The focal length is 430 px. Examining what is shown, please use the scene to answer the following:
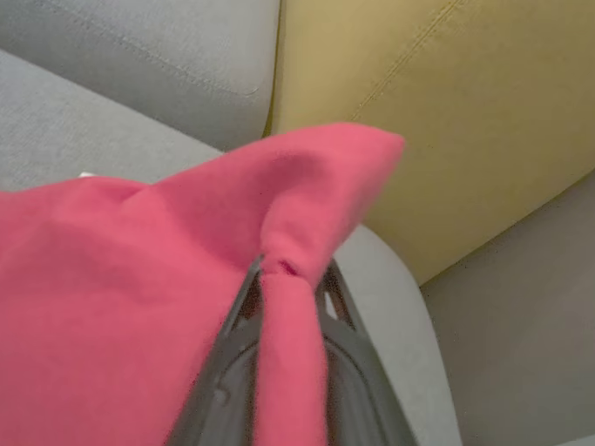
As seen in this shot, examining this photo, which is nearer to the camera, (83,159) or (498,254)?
(83,159)

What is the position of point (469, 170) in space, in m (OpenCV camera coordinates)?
(0.189, -0.058, 0.474)

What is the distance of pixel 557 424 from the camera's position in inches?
21.83

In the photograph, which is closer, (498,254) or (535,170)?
(535,170)

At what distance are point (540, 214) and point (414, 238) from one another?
0.158m

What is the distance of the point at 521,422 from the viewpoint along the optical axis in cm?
56.1

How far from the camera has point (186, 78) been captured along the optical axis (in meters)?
0.486

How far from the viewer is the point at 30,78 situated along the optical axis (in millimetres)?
314

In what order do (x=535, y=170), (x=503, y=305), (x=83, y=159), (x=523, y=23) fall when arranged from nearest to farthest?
1. (x=83, y=159)
2. (x=523, y=23)
3. (x=535, y=170)
4. (x=503, y=305)

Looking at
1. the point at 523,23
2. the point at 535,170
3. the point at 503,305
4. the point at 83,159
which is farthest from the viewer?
the point at 503,305

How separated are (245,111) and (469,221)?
0.310 m

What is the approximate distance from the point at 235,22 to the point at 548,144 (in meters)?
0.417

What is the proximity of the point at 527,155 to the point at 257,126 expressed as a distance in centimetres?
31.9

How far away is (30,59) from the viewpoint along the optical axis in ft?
1.396

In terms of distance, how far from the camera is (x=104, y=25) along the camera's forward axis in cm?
44.4

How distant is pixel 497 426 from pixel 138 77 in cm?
63.7

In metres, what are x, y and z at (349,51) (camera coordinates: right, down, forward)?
(0.055, -0.181, 0.456)

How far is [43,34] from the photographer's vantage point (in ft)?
1.389

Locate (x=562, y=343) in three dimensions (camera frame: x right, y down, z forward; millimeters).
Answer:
(302, 138, 487)

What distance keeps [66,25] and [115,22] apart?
0.049 meters

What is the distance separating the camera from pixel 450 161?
46.4cm

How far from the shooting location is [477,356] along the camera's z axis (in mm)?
564
